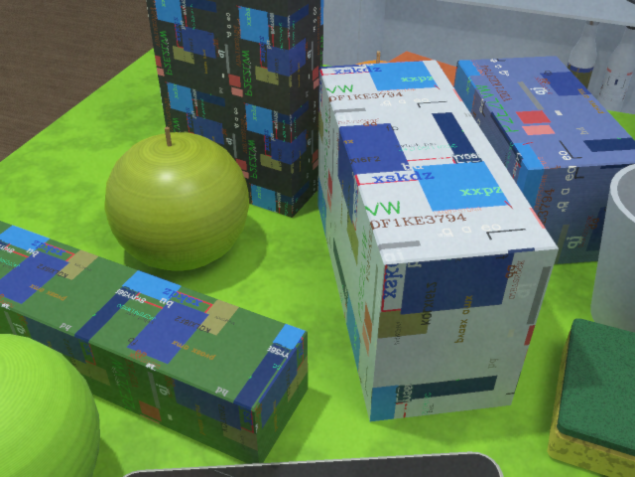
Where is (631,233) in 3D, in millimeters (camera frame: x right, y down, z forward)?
(139, -2, 295)

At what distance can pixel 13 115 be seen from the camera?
220.9 centimetres

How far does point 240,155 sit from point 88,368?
16.2 cm

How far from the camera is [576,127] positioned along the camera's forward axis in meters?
0.369

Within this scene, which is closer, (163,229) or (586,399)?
(586,399)

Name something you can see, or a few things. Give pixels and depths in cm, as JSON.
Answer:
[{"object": "box", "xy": [550, 143], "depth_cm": 35.6}]

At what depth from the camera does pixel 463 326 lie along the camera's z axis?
10.52 inches

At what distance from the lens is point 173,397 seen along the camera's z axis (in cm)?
27.8

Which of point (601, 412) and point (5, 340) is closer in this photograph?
point (5, 340)

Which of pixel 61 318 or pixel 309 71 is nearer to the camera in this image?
pixel 61 318

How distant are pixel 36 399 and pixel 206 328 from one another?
0.259 ft

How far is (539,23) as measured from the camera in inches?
66.18

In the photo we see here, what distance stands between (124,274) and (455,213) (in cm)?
15.6

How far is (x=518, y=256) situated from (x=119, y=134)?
0.340m

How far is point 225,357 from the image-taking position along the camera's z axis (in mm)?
276

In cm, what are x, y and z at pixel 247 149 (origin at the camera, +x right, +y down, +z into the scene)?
(-4.2, -5.3, 40.0)

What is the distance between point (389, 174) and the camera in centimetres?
28.3

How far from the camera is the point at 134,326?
28.9 cm
